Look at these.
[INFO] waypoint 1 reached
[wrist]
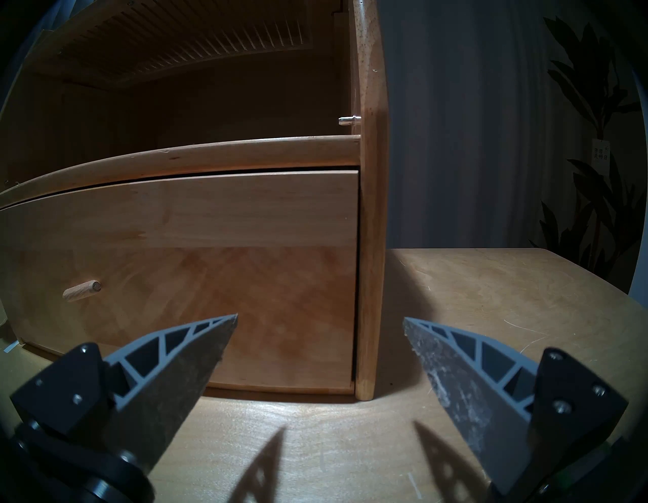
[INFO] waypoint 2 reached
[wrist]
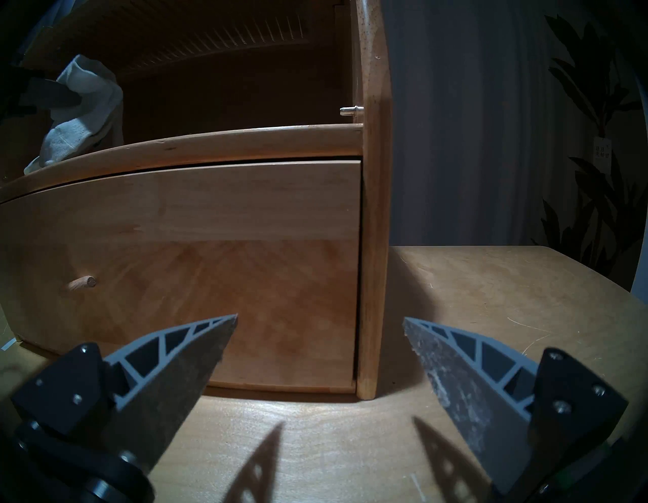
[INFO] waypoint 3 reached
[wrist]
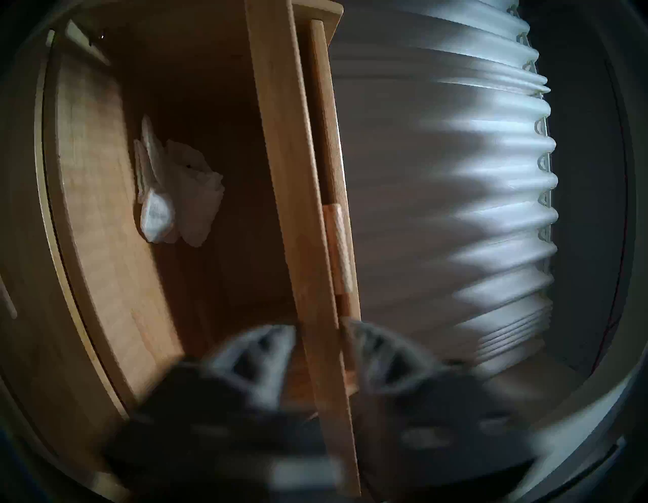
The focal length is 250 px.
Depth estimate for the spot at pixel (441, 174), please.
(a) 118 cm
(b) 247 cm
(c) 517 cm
a
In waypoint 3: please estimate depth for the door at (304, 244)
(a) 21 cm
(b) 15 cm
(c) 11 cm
c
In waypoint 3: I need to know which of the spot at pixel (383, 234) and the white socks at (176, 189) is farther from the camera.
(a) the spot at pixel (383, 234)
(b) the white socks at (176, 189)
a
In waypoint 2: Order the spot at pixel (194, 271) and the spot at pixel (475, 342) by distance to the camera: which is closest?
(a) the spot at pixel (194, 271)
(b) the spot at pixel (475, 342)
b
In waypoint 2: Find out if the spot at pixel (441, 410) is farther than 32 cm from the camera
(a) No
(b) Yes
a
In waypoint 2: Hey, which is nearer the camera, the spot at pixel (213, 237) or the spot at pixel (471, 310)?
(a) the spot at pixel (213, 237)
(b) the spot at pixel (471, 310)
a
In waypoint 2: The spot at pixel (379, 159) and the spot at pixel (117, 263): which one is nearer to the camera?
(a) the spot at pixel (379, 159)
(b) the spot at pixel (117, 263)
a
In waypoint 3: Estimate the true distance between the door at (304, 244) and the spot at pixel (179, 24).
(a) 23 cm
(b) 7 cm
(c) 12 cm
a
